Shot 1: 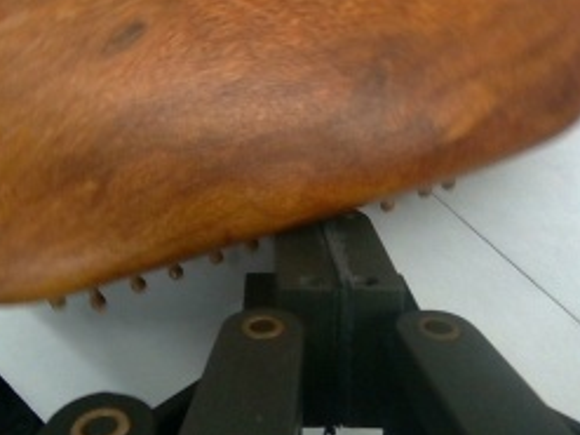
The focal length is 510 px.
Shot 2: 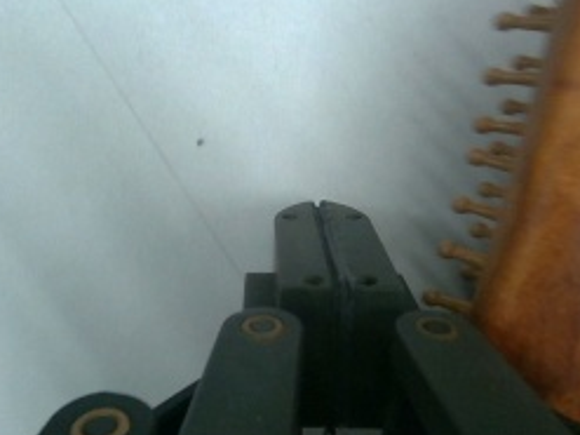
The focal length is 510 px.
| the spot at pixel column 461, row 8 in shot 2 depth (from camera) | 116 mm. |
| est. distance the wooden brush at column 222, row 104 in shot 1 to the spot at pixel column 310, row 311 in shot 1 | 34 mm. |
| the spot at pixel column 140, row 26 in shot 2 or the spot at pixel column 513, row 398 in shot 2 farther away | The spot at pixel column 140, row 26 in shot 2. |
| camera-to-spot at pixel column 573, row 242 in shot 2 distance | 69 mm. |
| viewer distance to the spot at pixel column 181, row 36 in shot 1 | 80 mm. |
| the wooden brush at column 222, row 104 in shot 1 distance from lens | 79 mm. |
